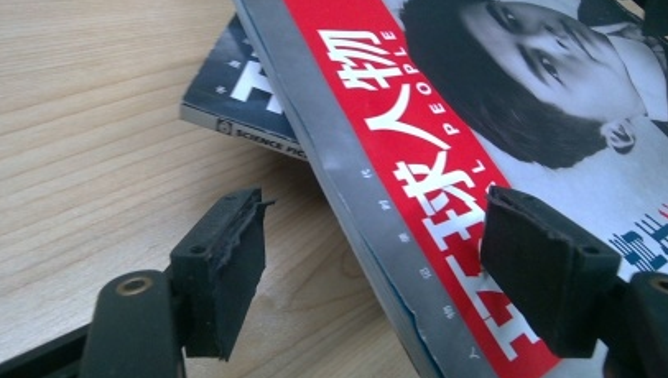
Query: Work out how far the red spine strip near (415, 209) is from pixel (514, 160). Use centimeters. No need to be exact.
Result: 4 cm
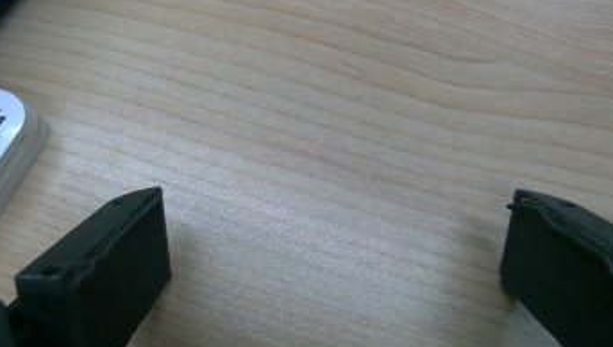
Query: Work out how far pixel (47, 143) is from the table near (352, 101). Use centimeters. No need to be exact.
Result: 9 cm
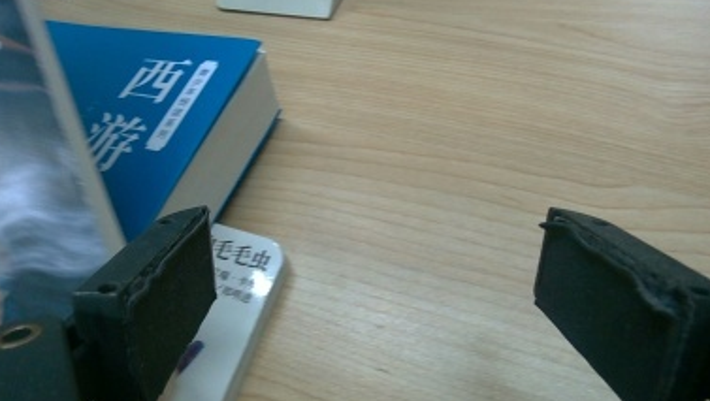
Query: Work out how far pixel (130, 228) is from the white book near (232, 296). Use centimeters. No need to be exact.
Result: 4 cm
